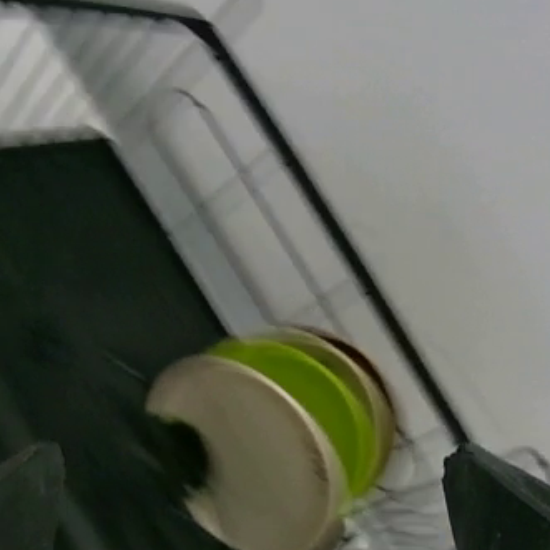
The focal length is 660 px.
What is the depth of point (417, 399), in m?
0.526
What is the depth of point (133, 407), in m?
0.501
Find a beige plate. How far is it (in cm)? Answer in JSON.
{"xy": [270, 500], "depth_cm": 44.5}
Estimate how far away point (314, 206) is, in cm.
49.5
